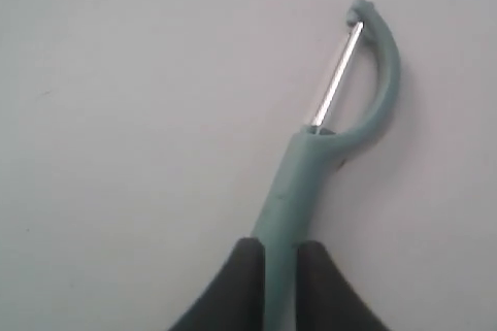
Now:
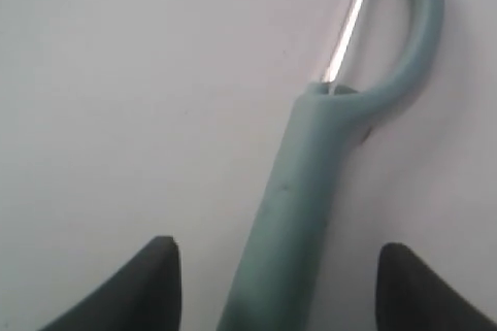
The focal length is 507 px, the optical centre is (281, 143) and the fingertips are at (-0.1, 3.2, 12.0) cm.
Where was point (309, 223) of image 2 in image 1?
[298, 223]
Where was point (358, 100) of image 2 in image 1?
[337, 138]
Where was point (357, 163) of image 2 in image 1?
[333, 185]
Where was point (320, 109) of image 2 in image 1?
[309, 143]
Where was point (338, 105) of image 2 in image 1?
[322, 141]
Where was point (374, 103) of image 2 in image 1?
[349, 140]
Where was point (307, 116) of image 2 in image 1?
[300, 147]
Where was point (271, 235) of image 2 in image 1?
[270, 229]
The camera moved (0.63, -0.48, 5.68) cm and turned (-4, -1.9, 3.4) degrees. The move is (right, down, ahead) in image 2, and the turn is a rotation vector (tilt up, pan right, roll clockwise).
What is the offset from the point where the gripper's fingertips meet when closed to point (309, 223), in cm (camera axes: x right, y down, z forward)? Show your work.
In image 1: (298, 223)
Lens distortion: small
With the camera's turn undone = (298, 223) rotated by (4, 1.9, -3.4) degrees = (318, 186)
Shift in y = 186 - 223 = -37 px
Pixels from centre = 186 - 143 = 43 px
Depth = (focal length * move down - pixels from centre * move ahead) / shift = (507 * (-0.48) - 43 * 5.68) / (-37) = (-243.36 - 244.24) / (-37) = -487.6 / (-37) = 13.2 cm
Right of the camera = (x - centre x) * depth / focal length = (309 - 281) * 13.2 / 507 = 0.7 cm
Down from the camera = (y - centre y) * depth / focal length = (223 - 143) * 13.2 / 507 = 2.1 cm
Offset = (right, down, depth) - fingertips = (0.7, 2.1, 13.2) - (-0.1, 3.2, 12.0) = (0.8, -1.1, 1.2) cm
Between the fingers? maybe
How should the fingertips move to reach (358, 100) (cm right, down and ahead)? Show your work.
In image 1: (337, 138)
Lens distortion: small
With the camera's turn undone = (337, 138) rotated by (4, 1.9, -3.4) degrees = (353, 99)
Shift in x = 353 - 358 = -5 px, too small to triangulate
Depth by eye: about 14.3 cm
Right of the camera = (x - centre x) * depth / focal length = (358 - 281) * 14.3 / 507 = 2.2 cm
Down from the camera = (y - centre y) * depth / focal length = (100 - 143) * 14.3 / 507 = -1.2 cm
Offset = (right, down, depth) - fingertips = (2.2, -1.2, 14.3) - (-0.1, 3.2, 12.0) = (2.3, -4.4, 2.3) cm
Between the fingers? no
